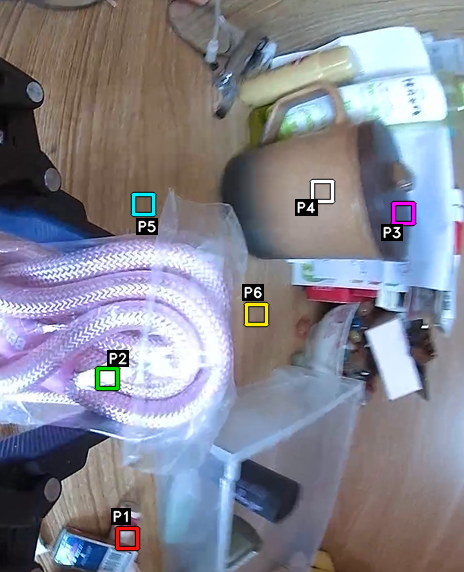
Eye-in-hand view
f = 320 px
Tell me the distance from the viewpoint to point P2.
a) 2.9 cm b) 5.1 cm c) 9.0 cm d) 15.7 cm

c

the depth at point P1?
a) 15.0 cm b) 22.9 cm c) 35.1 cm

a

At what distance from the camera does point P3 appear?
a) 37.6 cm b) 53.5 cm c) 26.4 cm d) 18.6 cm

d

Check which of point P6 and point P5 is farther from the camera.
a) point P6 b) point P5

a

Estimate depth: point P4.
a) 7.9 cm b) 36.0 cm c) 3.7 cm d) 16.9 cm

d

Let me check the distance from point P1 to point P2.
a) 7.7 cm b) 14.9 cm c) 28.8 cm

b

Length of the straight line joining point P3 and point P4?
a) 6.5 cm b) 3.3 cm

a

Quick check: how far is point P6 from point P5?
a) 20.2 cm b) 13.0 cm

b

